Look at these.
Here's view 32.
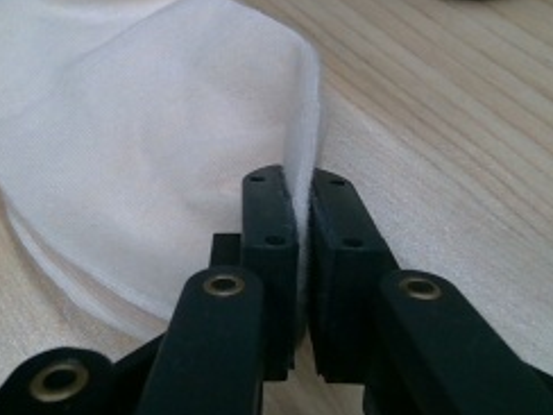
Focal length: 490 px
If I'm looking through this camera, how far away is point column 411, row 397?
about 0.064 m
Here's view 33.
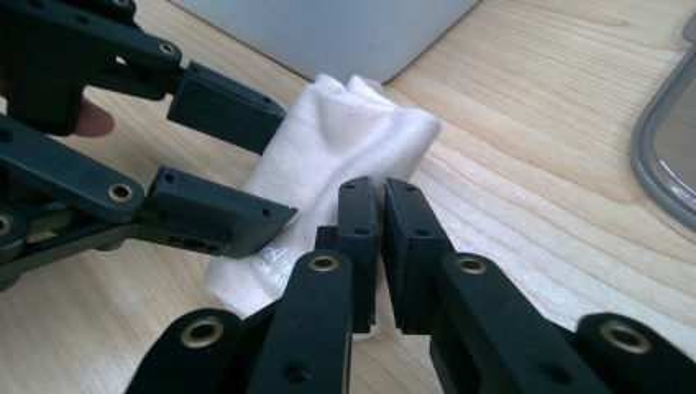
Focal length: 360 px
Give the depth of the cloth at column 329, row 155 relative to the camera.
about 0.104 m
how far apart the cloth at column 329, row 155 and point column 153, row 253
about 0.086 m
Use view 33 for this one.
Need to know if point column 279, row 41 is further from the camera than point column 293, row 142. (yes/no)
yes
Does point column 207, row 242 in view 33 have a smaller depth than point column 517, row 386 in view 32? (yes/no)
no
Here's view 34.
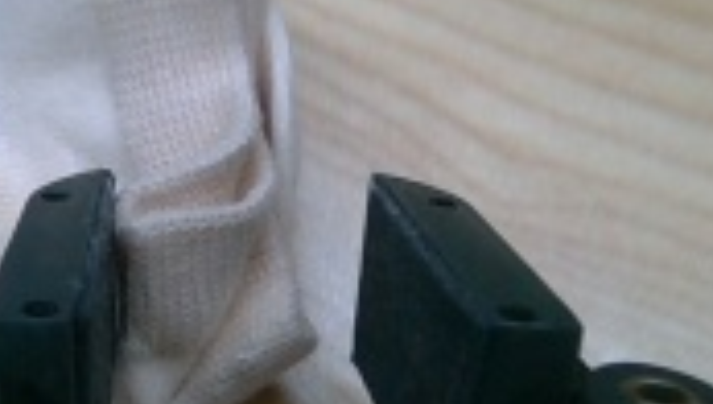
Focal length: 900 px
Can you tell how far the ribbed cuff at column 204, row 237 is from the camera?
about 0.092 m
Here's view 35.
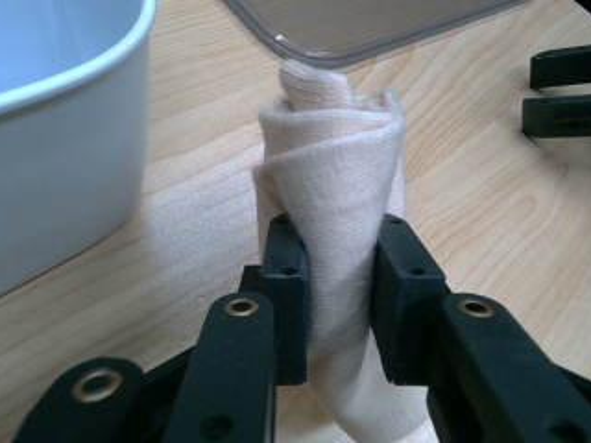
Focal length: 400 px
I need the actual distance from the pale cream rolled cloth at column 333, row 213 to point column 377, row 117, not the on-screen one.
about 0.022 m
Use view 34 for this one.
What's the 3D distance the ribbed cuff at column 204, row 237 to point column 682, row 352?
about 0.069 m
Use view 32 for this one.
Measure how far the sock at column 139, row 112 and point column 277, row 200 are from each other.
about 0.050 m
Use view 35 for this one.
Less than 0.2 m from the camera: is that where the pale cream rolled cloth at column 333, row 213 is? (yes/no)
yes
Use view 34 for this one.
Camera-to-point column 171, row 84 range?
about 0.096 m
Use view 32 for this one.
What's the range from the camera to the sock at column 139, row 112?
about 0.117 m
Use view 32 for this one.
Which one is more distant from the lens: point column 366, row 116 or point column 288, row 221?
point column 366, row 116
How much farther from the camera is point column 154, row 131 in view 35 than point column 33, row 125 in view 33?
0.051 m
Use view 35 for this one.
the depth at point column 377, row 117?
about 0.084 m
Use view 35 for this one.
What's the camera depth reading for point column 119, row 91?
about 0.086 m
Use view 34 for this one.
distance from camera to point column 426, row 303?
about 0.082 m
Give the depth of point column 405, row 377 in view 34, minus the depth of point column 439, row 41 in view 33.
-0.102 m
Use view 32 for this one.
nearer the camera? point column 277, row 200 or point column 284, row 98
point column 277, row 200
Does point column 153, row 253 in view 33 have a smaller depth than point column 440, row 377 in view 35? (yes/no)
no
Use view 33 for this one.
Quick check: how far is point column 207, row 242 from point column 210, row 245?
about 0.003 m
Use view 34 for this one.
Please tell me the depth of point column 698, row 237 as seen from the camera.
about 0.138 m
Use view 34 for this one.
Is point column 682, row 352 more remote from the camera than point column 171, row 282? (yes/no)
yes
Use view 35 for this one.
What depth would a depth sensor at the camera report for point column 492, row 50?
about 0.286 m
